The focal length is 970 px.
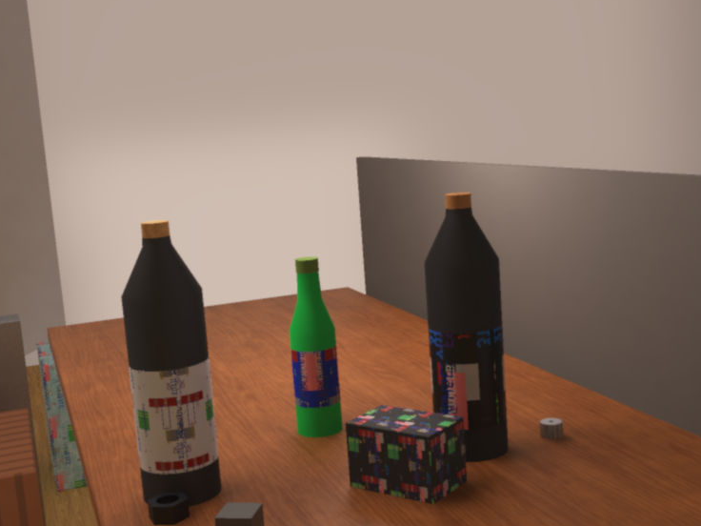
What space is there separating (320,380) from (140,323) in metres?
0.296

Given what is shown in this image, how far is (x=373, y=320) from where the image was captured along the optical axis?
193.3cm

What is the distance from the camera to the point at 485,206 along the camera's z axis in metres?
1.715

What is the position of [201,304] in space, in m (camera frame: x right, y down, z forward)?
(-0.163, 0.045, 1.065)

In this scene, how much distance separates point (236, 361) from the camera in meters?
1.686

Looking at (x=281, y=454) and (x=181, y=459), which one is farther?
(x=281, y=454)

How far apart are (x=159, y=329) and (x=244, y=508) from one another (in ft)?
0.694

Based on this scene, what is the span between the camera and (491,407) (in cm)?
112.9

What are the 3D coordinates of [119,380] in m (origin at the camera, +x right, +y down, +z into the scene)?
(-0.384, 0.196, 1.617)

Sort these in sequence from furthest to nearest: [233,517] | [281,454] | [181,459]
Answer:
[281,454], [181,459], [233,517]

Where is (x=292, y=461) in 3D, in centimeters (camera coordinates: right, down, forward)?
(-7.0, 24.1, 117.9)

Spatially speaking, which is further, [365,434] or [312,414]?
[312,414]

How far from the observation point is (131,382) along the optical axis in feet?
3.492

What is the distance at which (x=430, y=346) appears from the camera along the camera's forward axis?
45.10 inches

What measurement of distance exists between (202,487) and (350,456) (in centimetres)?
16.6

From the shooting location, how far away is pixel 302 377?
4.108 ft

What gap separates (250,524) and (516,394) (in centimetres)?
56.1

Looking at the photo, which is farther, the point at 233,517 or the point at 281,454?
the point at 281,454

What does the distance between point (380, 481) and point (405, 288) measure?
3.520ft

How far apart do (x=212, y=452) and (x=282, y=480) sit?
0.093 meters

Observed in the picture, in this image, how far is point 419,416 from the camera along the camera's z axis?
3.529 ft

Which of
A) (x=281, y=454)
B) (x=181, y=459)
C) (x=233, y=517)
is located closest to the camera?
(x=233, y=517)

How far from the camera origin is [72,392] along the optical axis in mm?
1567
